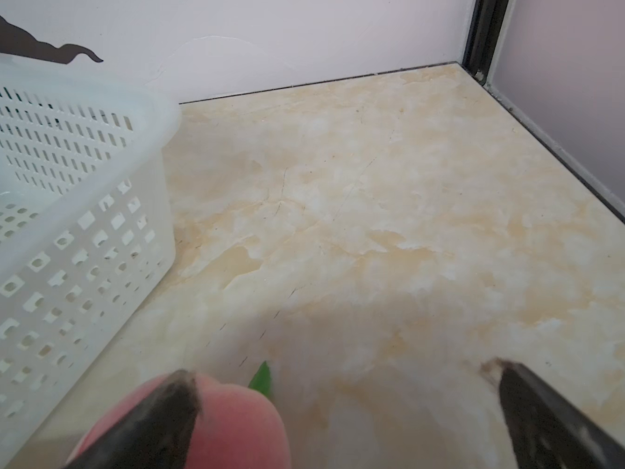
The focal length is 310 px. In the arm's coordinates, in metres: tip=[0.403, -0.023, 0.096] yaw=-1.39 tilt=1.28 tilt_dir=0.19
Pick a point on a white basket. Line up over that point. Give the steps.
White basket: at (41, 234)
Spot straight below the gripper: (357, 453)
Offset right in the image ≈ -0.110 m
Offset up in the image ≈ 0.039 m
Image right, in the arm's axes = (cos(yaw), sin(yaw)) = (cos(-1.39), sin(-1.39)) = (0.180, -0.984)
Image up, in the arm's axes = (-sin(yaw), cos(yaw)) = (0.984, 0.180)
Move = offset right × image right + offset up × image up = -0.110 × (0.180, -0.984) + 0.039 × (0.984, 0.180) = (0.019, 0.115) m
Goal = tip + move = (0.403, -0.023) + (0.019, 0.115) = (0.422, 0.092) m
Distance to move = √(0.019² + 0.115²) = 0.117 m
Lined up to begin with (within 0.02 m)? 0.117 ≥ 0.02, so no
